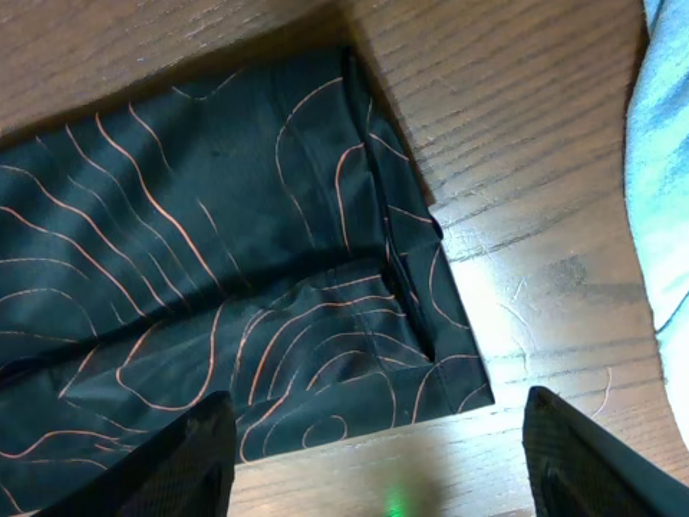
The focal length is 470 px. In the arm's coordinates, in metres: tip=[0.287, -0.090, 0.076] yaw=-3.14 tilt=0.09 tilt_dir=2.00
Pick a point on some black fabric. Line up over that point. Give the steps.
Black fabric: at (181, 253)
Where the gripper would land: (368, 242)
Offset right in the picture ≈ -0.071 m
Offset up in the picture ≈ -0.008 m
Picture right, in the arm's axes = (cos(yaw), sin(yaw)) = (cos(-3.14), sin(-3.14)) = (-1.000, -0.002)
Picture up, in the arm's axes = (-sin(yaw), cos(yaw)) = (0.002, -1.000)
Move = offset right × picture right + offset up × picture up = -0.071 × (-1.000, -0.002) + (-0.008) × (0.002, -1.000) = (0.071, 0.008) m
New position = tip + move = (0.287, -0.090) + (0.071, 0.008) = (0.358, -0.082) m
Length of the move = √(0.071² + 0.008²) = 0.071 m
Lined up before the move (within 0.02 m)? 0.071 ≥ 0.02, so no
